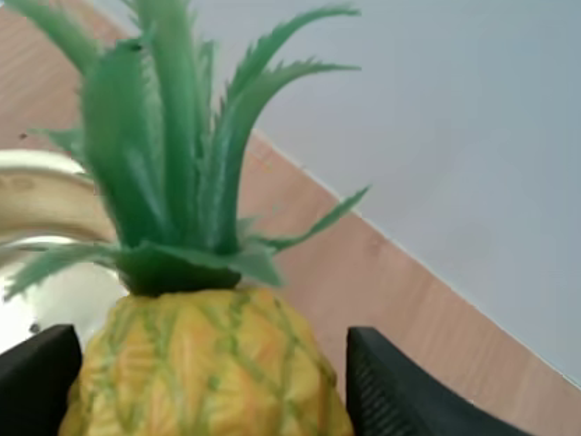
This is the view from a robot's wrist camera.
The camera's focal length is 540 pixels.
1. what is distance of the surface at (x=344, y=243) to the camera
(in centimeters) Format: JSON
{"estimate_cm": 38.3}
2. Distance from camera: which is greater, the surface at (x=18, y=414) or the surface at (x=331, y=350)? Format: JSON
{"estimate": "surface at (x=331, y=350)"}
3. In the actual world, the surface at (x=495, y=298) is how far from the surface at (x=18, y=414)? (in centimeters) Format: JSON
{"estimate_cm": 33.3}
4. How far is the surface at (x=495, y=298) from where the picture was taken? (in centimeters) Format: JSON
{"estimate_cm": 37.0}
